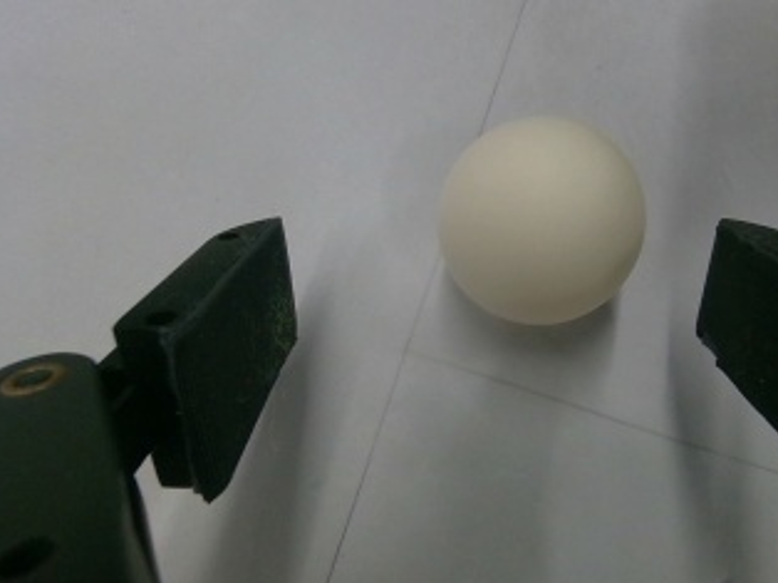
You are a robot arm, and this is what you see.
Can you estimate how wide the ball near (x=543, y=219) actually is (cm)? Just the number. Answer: 3.7
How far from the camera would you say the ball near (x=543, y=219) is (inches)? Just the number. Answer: 3.5
